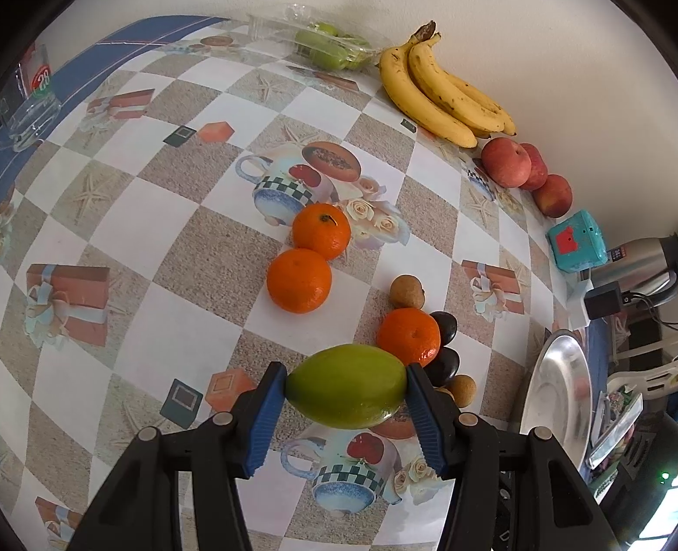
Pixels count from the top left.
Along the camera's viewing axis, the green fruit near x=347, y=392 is 9.8 centimeters out.
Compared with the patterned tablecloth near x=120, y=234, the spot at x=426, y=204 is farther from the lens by 10.2 centimeters.
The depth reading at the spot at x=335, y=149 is 22.4 centimeters.
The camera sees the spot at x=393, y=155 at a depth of 24.6 centimeters.
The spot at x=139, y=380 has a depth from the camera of 11.5 centimeters.
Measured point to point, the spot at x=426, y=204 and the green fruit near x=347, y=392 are 19.8 centimeters apart.
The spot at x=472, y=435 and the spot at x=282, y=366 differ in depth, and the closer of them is the spot at x=472, y=435.
